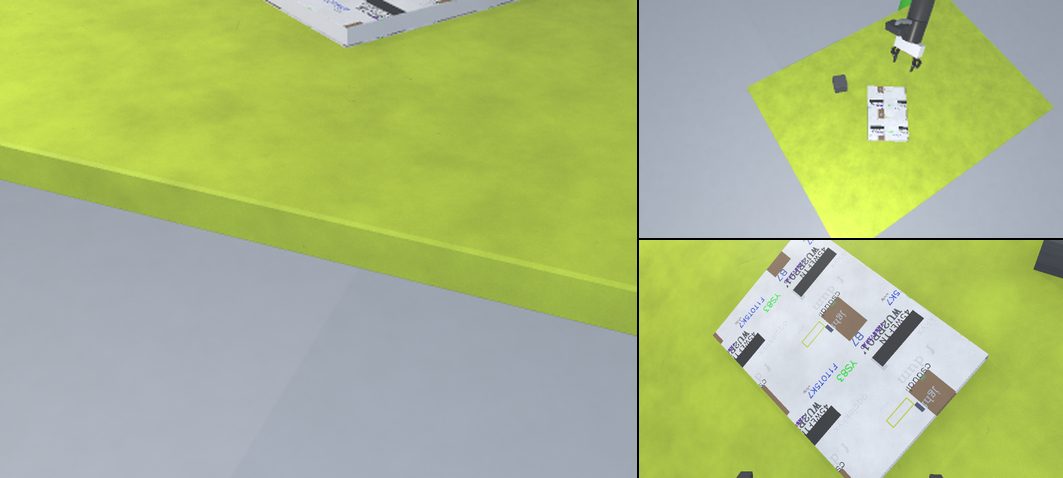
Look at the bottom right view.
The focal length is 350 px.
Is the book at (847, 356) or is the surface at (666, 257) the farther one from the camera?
The surface at (666, 257) lies farther out.
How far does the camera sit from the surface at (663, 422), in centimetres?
I'd say 40.5 cm.
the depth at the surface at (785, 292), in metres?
Estimated at 0.368 m.
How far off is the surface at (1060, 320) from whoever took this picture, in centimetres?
Close to 29.2 cm.
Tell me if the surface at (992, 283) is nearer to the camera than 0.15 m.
no
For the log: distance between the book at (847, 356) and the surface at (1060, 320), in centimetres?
Roughly 18.4 cm.
